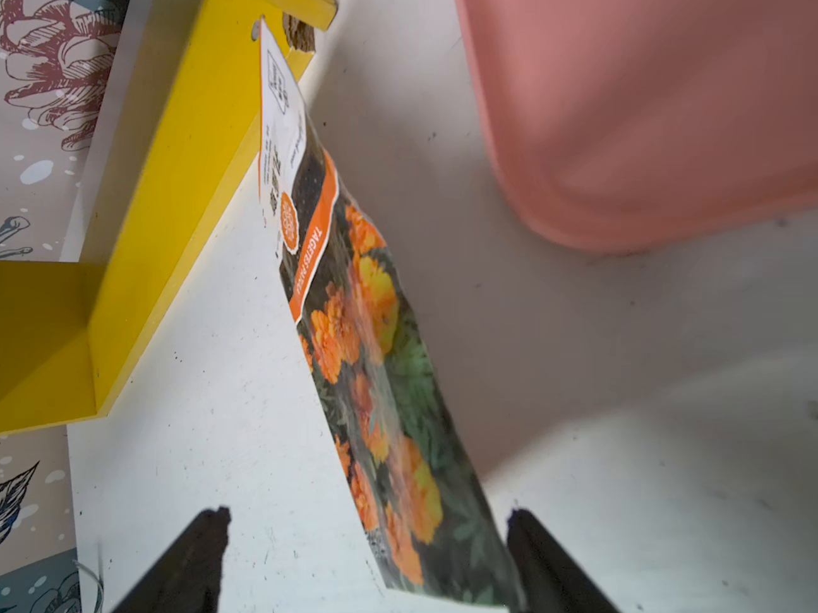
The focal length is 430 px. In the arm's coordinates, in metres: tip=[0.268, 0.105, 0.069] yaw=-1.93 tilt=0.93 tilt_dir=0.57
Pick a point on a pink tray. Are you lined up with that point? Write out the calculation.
Pink tray: pixel (718, 67)
Spot straight below the gripper: (501, 464)
Offset right in the picture ≈ 0.056 m
Offset up in the picture ≈ 0.097 m
Picture right, in the arm's axes = (cos(yaw), sin(yaw)) = (cos(-1.93), sin(-1.93)) = (-0.352, -0.936)
Picture up, in the arm's axes = (-sin(yaw), cos(yaw)) = (0.936, -0.352)
Move = offset right · picture right + offset up · picture up = 0.056 · (-0.352, -0.936) + 0.097 · (0.936, -0.352) = (0.071, -0.087) m
Target = tip + move = (0.268, 0.105) + (0.071, -0.087) = (0.339, 0.018) m
Length of the move = √(0.071² + (-0.087)²) = 0.112 m
Lined up (within 0.02 m)? 0.112 ≥ 0.02, so no
